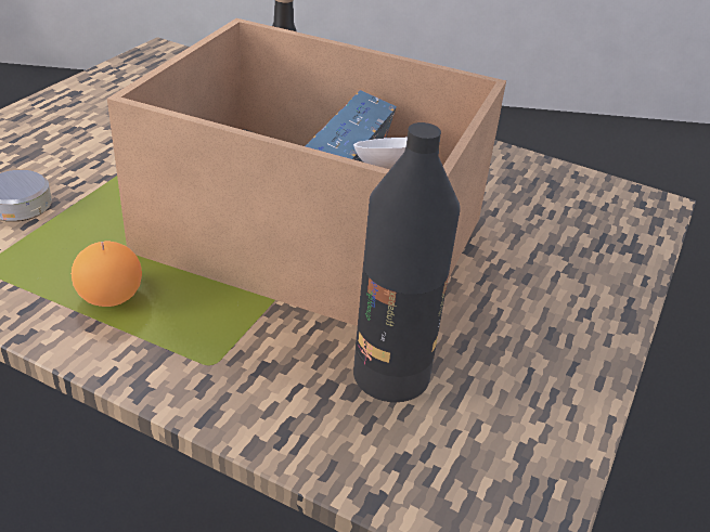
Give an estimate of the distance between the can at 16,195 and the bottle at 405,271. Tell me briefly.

Roughly 598 mm in a straight line.

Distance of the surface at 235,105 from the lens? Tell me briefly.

Roughly 1175 mm.

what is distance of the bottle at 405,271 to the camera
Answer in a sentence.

That's 744 mm.

